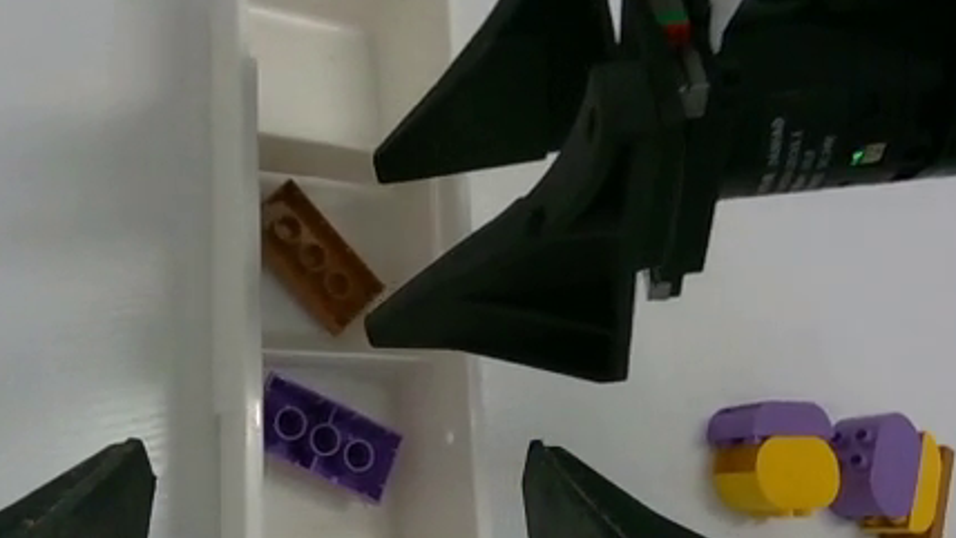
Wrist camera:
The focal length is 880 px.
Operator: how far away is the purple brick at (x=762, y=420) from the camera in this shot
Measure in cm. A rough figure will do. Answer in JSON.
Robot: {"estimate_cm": 46}
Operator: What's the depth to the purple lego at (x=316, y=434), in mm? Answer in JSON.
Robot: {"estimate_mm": 356}
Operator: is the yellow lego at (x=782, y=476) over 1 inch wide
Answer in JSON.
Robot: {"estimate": true}
